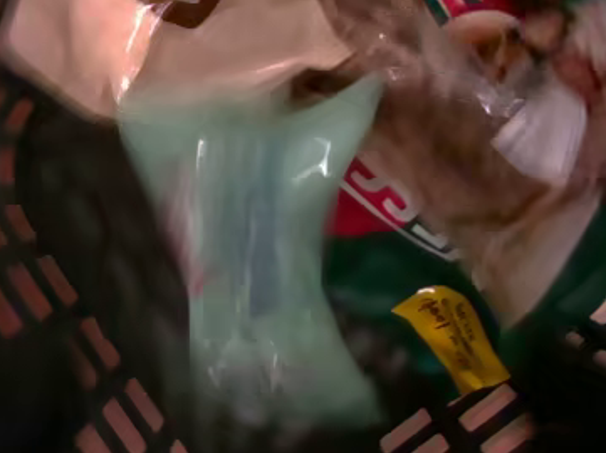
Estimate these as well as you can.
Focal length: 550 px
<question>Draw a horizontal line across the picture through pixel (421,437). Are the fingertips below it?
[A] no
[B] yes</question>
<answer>A</answer>
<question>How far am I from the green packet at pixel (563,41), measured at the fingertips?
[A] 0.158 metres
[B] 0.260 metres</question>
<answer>A</answer>
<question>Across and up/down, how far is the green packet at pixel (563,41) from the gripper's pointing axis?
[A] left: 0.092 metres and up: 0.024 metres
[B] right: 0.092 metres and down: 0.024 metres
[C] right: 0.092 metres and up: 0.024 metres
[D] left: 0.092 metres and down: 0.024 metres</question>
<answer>C</answer>
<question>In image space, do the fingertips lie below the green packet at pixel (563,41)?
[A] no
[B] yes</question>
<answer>B</answer>
